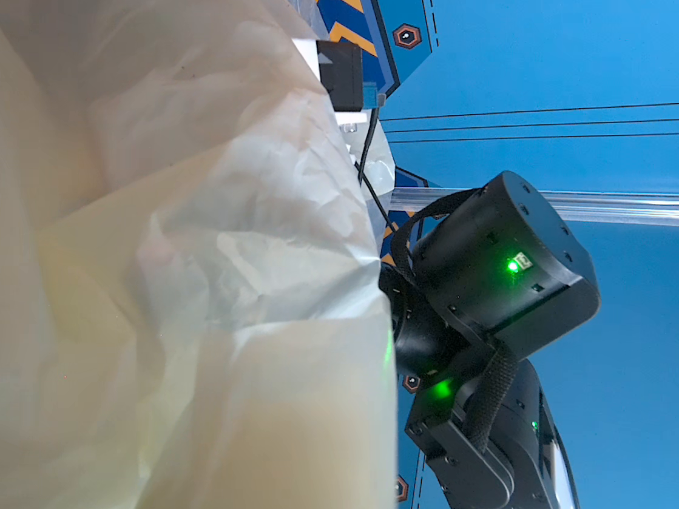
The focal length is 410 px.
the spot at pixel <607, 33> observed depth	57.0 cm.
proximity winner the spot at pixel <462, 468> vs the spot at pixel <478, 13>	The spot at pixel <462, 468>.
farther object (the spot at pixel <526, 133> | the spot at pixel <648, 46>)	The spot at pixel <526, 133>.
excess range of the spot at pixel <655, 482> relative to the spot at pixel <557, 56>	11.2 cm.
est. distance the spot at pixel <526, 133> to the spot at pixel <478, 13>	26.8 cm.
